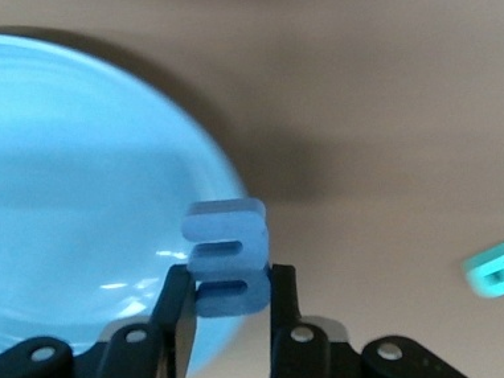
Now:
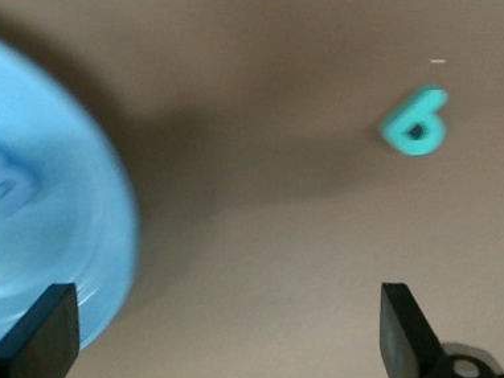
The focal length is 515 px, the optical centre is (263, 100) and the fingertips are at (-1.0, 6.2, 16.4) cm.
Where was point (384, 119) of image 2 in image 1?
[470, 260]
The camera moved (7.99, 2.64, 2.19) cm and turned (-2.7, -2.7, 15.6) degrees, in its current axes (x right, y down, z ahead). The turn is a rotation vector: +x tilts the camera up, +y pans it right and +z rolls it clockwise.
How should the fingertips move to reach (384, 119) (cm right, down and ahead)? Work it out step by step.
In image 1: (470, 260)
Lens distortion: small
With the camera's turn undone = (470, 260) rotated by (2.7, 2.7, -15.6) degrees = (529, 172)
Disparity in x = 529 - 384 = 145 px
Pixels from centre = 529 - 263 = 266 px
Depth = (focal length * move right - pixels from centre * move ahead) / disparity = (515 * 7.99 - 266 * 2.19) / 145 = (4114.85 - 582.54) / 145 = 3532.31 / 145 = 24.4 cm
Right of the camera = (x - centre x) * depth / focal length = (384 - 263) * 24.4 / 515 = 5.7 cm
Down from the camera = (y - centre y) * depth / focal length = (119 - 100) * 24.4 / 515 = 0.9 cm
From the fingertips = (right, down, depth) - fingertips = (5.7, 0.9, 24.4) - (-1.0, 6.2, 16.4) = (6.7, -5.3, 8.0) cm
Is that point where the fingertips would close? no
